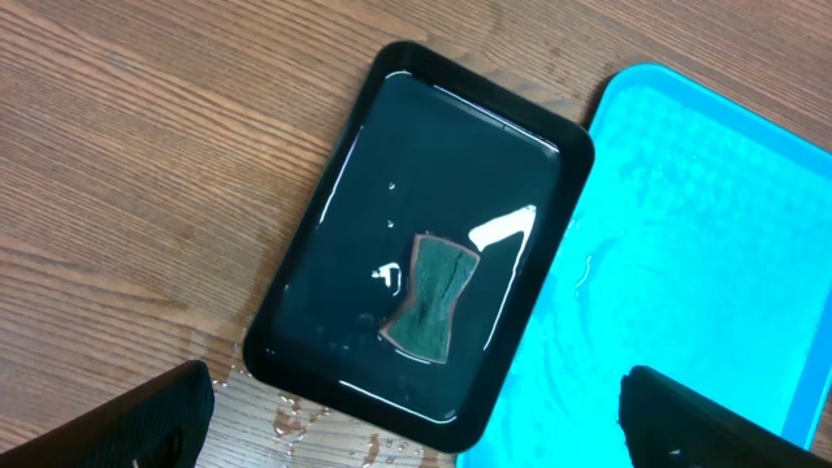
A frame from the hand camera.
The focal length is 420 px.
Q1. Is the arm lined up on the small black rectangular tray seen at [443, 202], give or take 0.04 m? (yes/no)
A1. no

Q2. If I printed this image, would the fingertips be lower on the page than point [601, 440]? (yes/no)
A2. No.

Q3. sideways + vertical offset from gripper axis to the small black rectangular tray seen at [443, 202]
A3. Move 2.2 cm right and 5.8 cm down.

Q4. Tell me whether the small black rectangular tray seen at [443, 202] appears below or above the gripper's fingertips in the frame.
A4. The small black rectangular tray seen at [443, 202] appears above the gripper's fingertips in the frame.

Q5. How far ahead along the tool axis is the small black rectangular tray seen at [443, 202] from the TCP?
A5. Around 25.7 cm forward.

